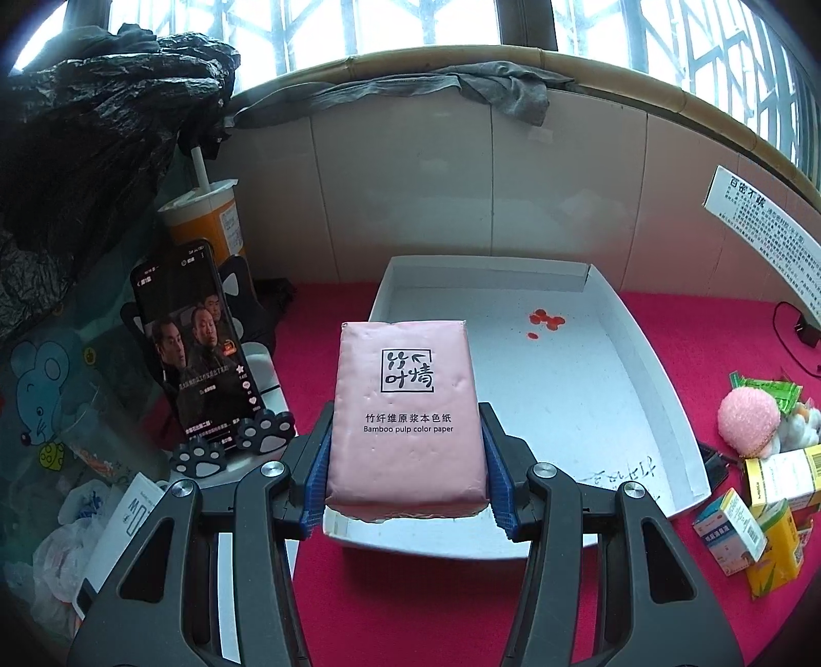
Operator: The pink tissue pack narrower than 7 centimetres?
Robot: yep
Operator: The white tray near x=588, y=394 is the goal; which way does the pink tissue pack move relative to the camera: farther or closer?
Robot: farther
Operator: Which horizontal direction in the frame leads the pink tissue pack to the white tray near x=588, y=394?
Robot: right
